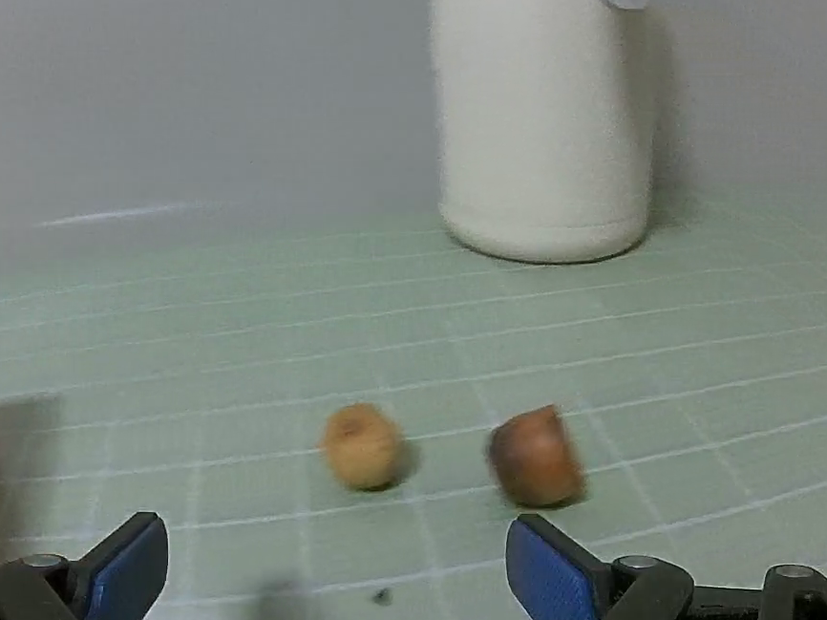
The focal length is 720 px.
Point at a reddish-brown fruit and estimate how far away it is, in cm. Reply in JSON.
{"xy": [531, 455], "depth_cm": 20.3}
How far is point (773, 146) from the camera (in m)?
0.482
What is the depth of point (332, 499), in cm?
23.4
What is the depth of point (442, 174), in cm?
40.3
